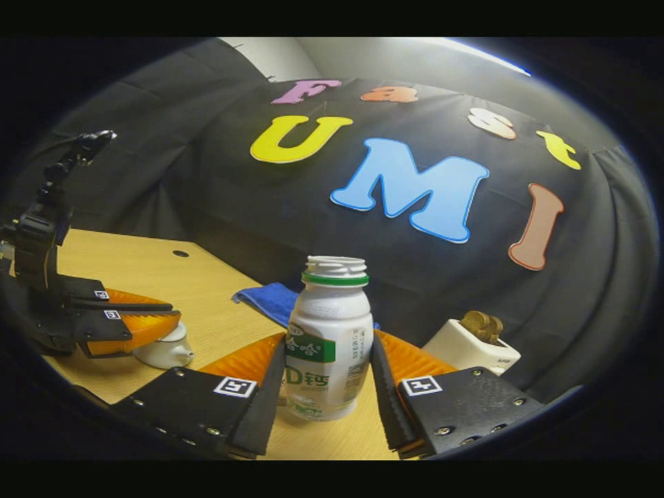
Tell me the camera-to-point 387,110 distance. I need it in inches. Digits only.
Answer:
22.9
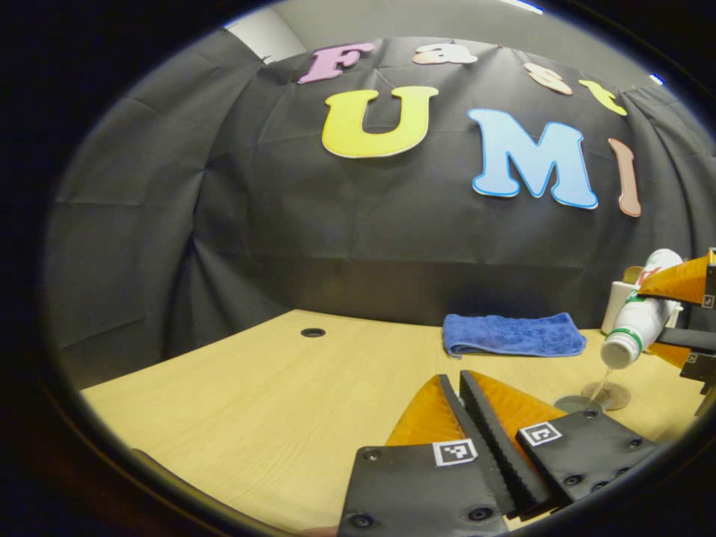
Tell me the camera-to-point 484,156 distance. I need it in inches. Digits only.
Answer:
20.0
